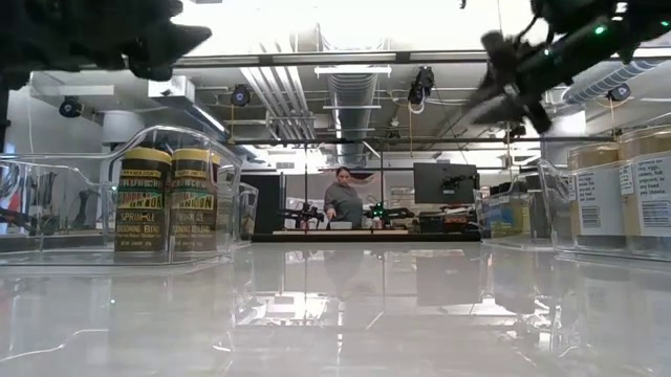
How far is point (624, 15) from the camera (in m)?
0.44
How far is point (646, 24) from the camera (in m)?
0.42
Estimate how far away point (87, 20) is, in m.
0.26
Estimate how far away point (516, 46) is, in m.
0.52
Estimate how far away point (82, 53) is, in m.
0.29
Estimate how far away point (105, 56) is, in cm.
32.0
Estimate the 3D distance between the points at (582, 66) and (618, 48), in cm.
4.1
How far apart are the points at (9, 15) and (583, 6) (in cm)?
60.2
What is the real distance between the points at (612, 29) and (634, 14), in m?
0.03
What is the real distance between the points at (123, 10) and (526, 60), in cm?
50.1
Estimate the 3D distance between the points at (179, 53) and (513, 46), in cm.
46.6
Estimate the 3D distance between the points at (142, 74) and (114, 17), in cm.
10.5
